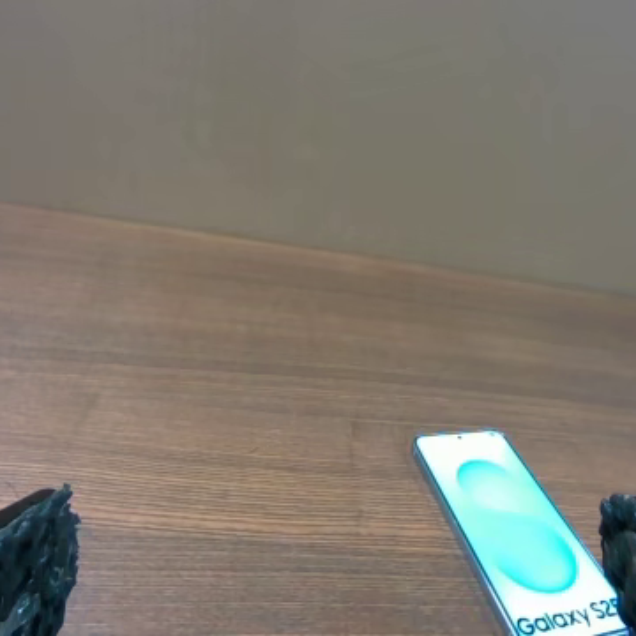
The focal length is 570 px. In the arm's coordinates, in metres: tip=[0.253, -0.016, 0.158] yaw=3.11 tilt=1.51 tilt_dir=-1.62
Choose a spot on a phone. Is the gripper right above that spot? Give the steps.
Phone: at (548, 589)
Where the gripper would land: below the picture
Error right in the picture ≈ 0.138 m
Error up in the picture ≈ 0.120 m
Picture right, in the arm's axes = (cos(yaw), sin(yaw)) = (cos(3.11), sin(3.11)) = (-1.000, 0.032)
Picture up, in the arm's axes = (-sin(yaw), cos(yaw)) = (-0.032, -1.000)
Move = error right · picture right + error up · picture up = 0.138 · (-1.000, 0.032) + 0.120 · (-0.032, -1.000) = (-0.142, -0.116) m
New position = tip + move = (0.253, -0.016) + (-0.142, -0.116) = (0.111, -0.132) m
Distance to move = √((-0.142)² + (-0.116)²) = 0.183 m
Lined up (within 0.02 m)? 0.183 ≥ 0.02, so no
